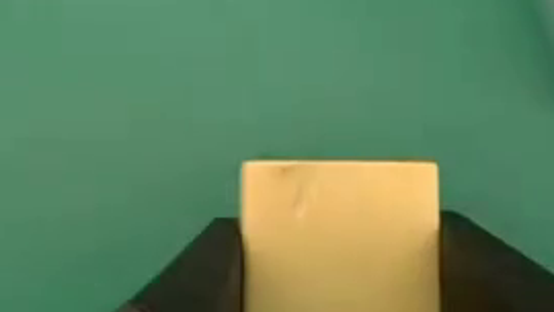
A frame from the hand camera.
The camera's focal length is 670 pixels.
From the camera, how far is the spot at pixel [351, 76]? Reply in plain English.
Relative to the camera, the spot at pixel [351, 76] sits at a depth of 12.8 centimetres.

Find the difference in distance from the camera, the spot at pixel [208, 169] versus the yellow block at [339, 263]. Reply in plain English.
The spot at pixel [208, 169] is farther from the camera than the yellow block at [339, 263] by 3.4 centimetres.

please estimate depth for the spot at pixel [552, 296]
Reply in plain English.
The photo places the spot at pixel [552, 296] at a depth of 7.6 centimetres.

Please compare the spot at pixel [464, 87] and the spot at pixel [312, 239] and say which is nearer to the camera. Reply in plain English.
Comparing how far the spot at pixel [464, 87] and the spot at pixel [312, 239] are from the camera, the nearer is the spot at pixel [312, 239].

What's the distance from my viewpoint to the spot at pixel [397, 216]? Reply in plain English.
The depth at the spot at pixel [397, 216] is 9.6 centimetres.

